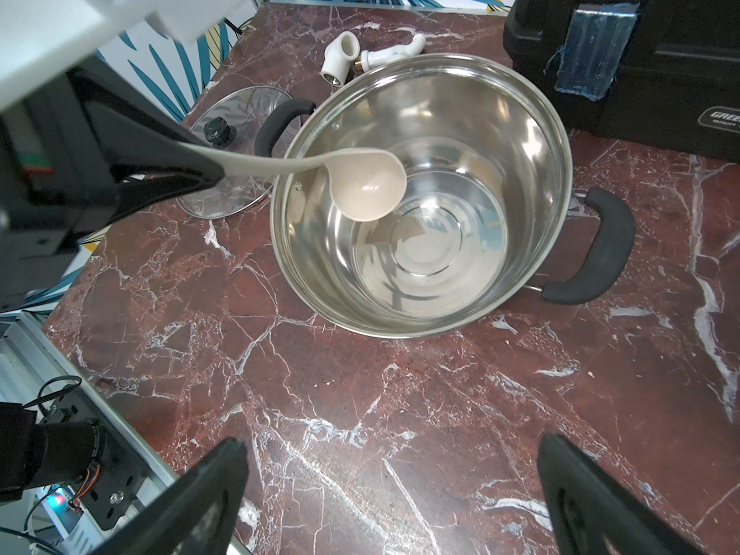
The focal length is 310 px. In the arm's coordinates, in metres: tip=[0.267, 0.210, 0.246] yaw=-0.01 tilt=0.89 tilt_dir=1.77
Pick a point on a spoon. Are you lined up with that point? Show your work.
Spoon: at (370, 190)
Going straight down, the gripper lands at: (450, 426)
Error right in the image ≈ -0.069 m
Error up in the image ≈ 0.227 m
Image right, in the arm's axes = (cos(yaw), sin(yaw)) = (cos(-0.01), sin(-0.01)) = (1.000, -0.010)
Image up, in the arm's axes = (-sin(yaw), cos(yaw)) = (0.010, 1.000)
Move = error right × image right + error up × image up = -0.069 × (1.000, -0.010) + 0.227 × (0.010, 1.000) = (-0.067, 0.228) m
New position = tip + move = (0.267, 0.210) + (-0.067, 0.228) = (0.200, 0.438) m
Length of the move = √((-0.067)² + 0.228²) = 0.238 m
Lined up (within 0.02 m)? 0.238 ≥ 0.02, so no
